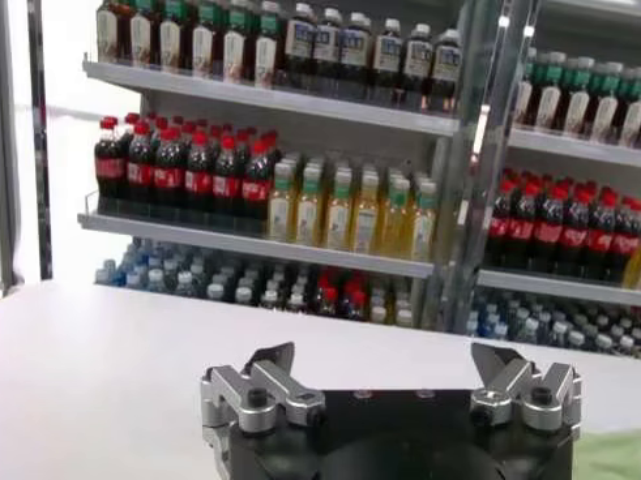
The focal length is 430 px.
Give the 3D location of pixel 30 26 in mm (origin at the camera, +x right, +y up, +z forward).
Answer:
(-573, 424, 912)

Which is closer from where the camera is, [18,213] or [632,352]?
[632,352]

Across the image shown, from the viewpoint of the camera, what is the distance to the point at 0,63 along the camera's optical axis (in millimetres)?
1684

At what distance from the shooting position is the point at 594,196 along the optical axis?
110.0 centimetres

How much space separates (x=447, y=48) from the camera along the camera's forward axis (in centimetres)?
100.2

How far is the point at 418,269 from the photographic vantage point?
3.517ft

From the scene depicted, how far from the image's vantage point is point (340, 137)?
4.463ft

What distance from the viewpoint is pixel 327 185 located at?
111.7 cm

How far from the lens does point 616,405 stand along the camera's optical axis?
0.446m

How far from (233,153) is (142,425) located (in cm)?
80.6

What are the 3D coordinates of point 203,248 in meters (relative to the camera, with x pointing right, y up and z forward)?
(-0.350, -0.026, 1.334)

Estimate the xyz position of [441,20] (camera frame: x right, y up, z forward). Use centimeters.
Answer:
(35.1, 63.4, 122.0)

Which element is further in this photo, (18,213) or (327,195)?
(18,213)

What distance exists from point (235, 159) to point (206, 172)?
3.02 inches

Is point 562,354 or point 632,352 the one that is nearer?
point 562,354

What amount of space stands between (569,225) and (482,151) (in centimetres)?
36.2

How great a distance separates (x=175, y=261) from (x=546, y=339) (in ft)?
3.417

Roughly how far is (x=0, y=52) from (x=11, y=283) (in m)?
0.925

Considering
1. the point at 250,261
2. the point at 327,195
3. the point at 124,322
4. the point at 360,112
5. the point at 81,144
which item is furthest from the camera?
the point at 81,144

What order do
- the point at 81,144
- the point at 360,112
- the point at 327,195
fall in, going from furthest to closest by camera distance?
the point at 81,144, the point at 327,195, the point at 360,112

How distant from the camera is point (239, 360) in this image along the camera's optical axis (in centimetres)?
45.4

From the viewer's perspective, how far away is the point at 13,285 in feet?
6.437

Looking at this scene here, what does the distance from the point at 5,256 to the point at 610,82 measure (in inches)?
88.78
